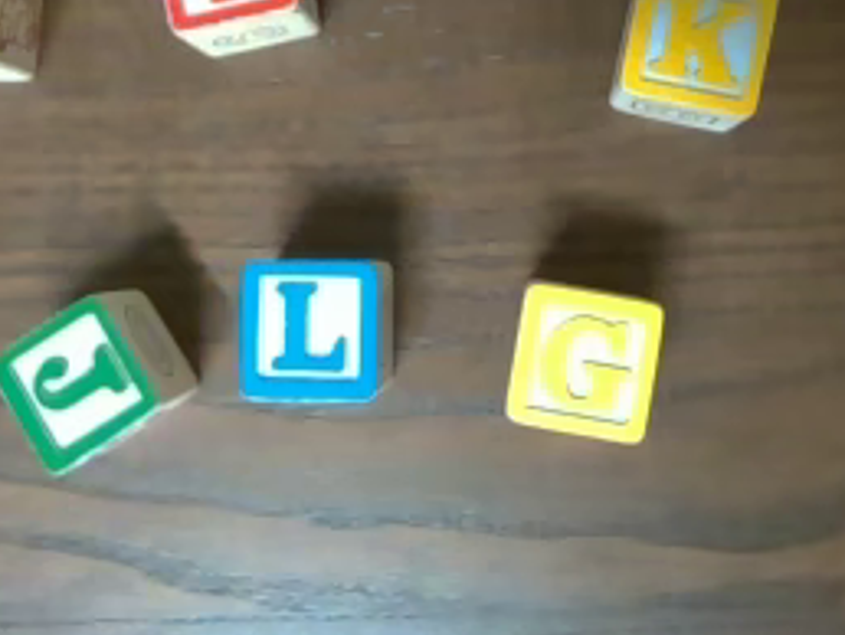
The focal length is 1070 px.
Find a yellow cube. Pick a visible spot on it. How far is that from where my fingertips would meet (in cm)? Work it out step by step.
Where the fingertips would meet: at (448, 552), depth ~ 9.5 cm
Yellow cube: at (587, 332), depth ~ 22.9 cm
Forward = object depth - fingertip depth = 22.9 - 9.5 = 13.4 cm
Right of the fingertips ~ 3.0 cm
Down from the fingertips ~ 0.2 cm
Total distance = sqrt(forward**2 + right**2 + down**2) = sqrt(13.4**2 + 3.0**2 + 0.2**2) = 13.7 cm
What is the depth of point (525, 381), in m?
0.229
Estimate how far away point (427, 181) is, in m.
0.265
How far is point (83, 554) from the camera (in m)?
0.263
